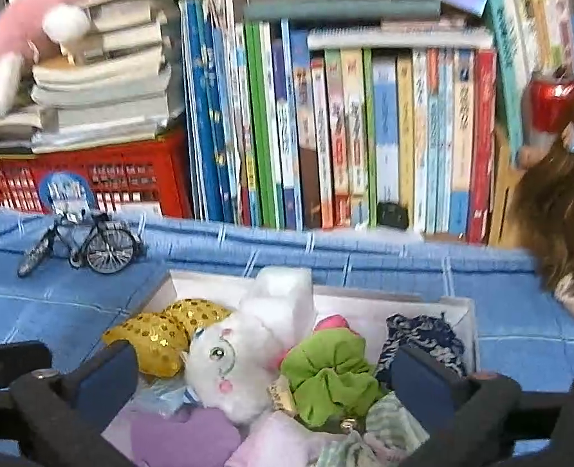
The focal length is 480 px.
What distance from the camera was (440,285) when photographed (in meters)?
0.471

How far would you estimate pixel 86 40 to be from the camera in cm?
52.5

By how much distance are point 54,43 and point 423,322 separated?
0.538 meters

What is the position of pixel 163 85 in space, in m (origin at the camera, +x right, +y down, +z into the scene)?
(-0.133, -0.161, 0.491)

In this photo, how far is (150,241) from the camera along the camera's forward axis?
0.575 m

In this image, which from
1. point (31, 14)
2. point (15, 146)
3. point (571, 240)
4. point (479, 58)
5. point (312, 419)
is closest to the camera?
point (312, 419)

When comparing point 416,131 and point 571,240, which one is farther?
point 416,131

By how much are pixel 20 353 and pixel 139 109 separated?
392 mm

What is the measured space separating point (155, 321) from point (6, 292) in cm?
27.1

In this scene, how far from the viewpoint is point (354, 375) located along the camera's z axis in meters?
0.308

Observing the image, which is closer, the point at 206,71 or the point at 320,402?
the point at 320,402

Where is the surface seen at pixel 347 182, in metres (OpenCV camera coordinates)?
(0.073, -0.061, 0.573)

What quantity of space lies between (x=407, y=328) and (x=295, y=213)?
0.253 m

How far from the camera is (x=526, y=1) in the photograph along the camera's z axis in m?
0.440

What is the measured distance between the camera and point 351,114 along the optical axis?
52.7cm

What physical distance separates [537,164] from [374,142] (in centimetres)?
19.2

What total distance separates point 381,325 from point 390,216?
0.206 m

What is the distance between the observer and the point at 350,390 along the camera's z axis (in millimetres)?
300

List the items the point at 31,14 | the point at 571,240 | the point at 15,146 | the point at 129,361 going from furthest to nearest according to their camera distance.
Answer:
the point at 15,146, the point at 31,14, the point at 571,240, the point at 129,361

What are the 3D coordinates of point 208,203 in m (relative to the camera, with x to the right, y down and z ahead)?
(-0.097, -0.038, 0.588)

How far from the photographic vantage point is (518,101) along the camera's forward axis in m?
0.478

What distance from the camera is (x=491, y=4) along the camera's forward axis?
1.418 feet

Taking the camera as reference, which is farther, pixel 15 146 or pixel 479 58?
pixel 15 146
